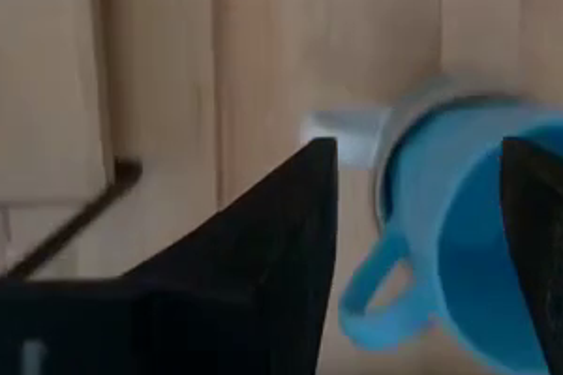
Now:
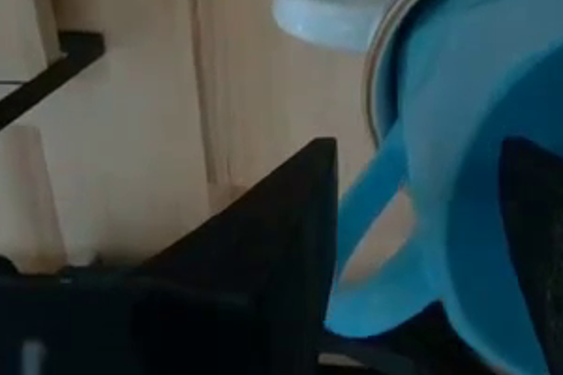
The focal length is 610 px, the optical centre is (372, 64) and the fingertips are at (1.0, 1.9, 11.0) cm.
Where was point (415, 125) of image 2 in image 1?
[409, 209]
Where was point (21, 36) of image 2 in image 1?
[87, 163]
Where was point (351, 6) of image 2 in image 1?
[354, 136]
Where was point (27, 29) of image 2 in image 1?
[93, 157]
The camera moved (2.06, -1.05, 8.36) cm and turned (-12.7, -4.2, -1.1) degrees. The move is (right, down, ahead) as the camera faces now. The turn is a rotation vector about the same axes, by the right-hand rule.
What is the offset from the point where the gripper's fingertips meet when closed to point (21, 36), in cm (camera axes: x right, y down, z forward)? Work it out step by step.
Same point in image 1: (87, 163)
Lens distortion: small
Without the rotation = (87, 163) rotated by (12.7, 4.2, 1.1) degrees = (142, 21)
Shift in x = 142 - 21 = 121 px
Pixels from centre = 142 - 372 = -230 px
Depth = (focal length * move right - pixels from centre * move ahead) / shift = (610 * 2.06 - (-230) * 8.36) / 121 = (1256.6 - (-1922.8)) / 121 = 3179.4 / 121 = 26.3 cm
Right of the camera: about -15.3 cm
Down from the camera: about -1.2 cm
Offset = (right, down, depth) - fingertips = (-15.3, -1.2, 26.3) - (1.0, 1.9, 11.0) = (-16.3, -3.1, 15.3) cm
If I closed now, would that point be between the fingertips? no
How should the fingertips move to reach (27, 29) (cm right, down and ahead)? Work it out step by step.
Same point in image 1: (93, 157)
Lens distortion: small
Without the rotation = (93, 157) rotated by (12.7, 4.2, 1.1) degrees = (147, 15)
Shift in x = 147 - 27 = 120 px
Pixels from centre = 147 - 372 = -225 px
Depth = (focal length * move right - pixels from centre * move ahead) / shift = (610 * 2.06 - (-225) * 8.36) / 120 = (1256.6 - (-1881)) / 120 = 3137.6 / 120 = 26.1 cm
Right of the camera: about -14.9 cm
Down from the camera: about -1.5 cm
Offset = (right, down, depth) - fingertips = (-14.9, -1.5, 26.1) - (1.0, 1.9, 11.0) = (-15.9, -3.4, 15.1) cm
If I closed now, would that point be between the fingertips? no
